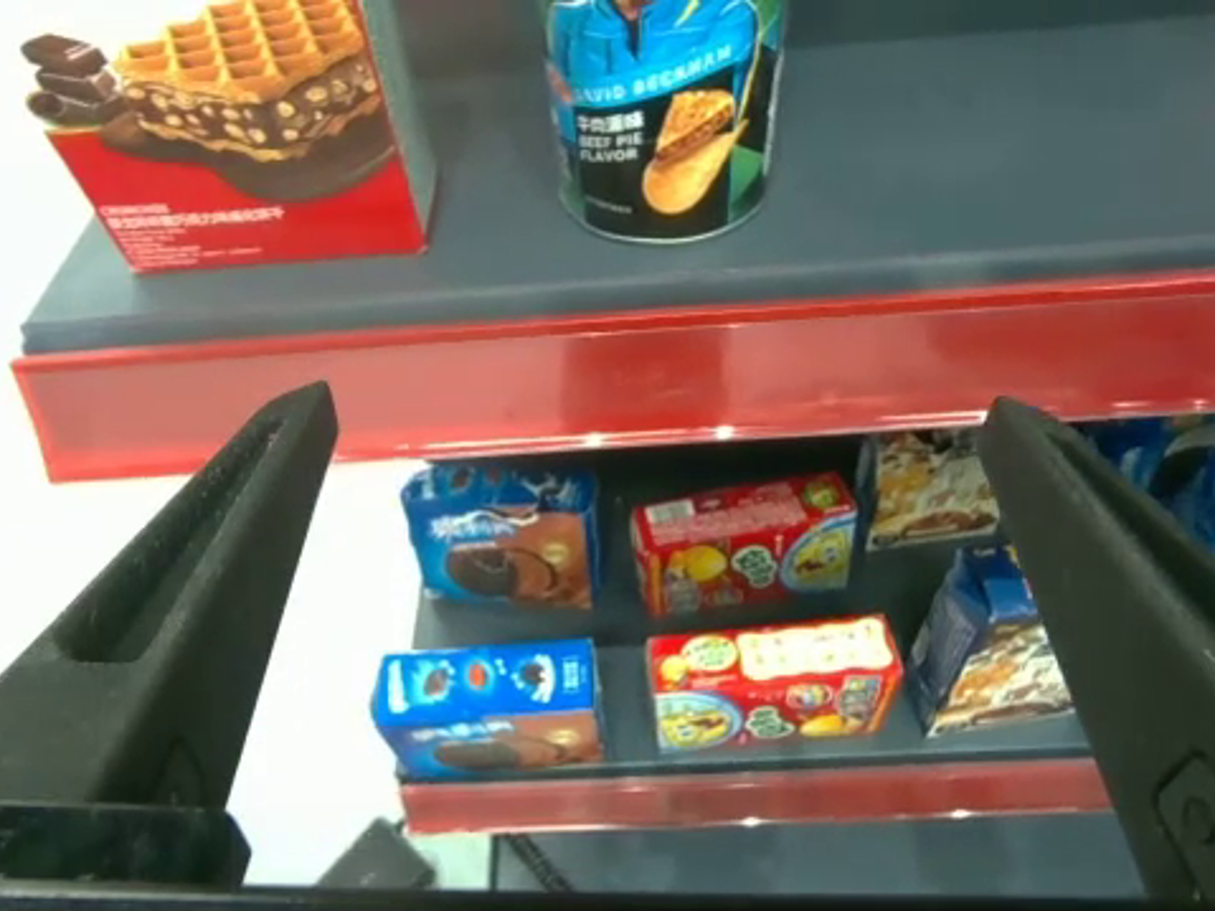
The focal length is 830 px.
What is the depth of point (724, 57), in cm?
20.8
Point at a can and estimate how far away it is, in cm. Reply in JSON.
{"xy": [660, 64], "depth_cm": 20.7}
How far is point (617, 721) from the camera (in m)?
0.570
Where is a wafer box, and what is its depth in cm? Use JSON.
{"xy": [227, 115], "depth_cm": 22.0}
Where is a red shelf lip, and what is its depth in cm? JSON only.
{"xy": [1213, 338], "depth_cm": 22.7}
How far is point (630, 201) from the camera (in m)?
0.237
